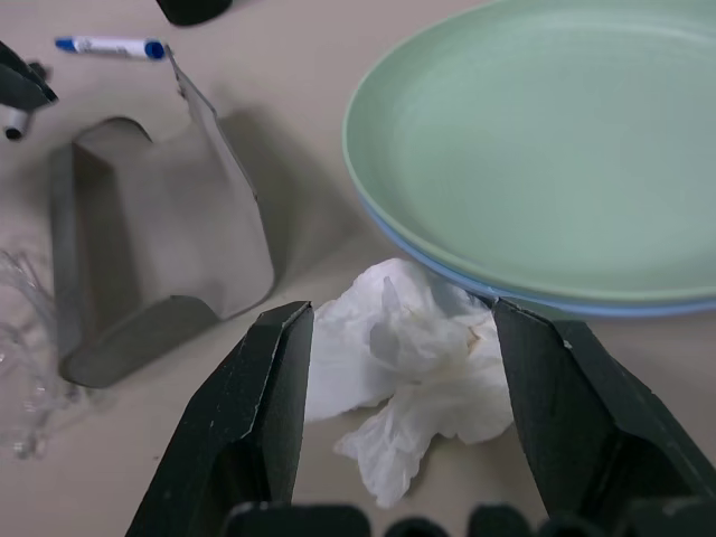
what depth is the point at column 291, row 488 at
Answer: 0.078 meters
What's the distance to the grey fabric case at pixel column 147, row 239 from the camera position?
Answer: 0.221 meters
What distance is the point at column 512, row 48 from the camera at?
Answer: 0.221 meters
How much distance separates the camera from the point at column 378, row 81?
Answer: 0.198 meters
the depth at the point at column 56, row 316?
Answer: 0.192 meters
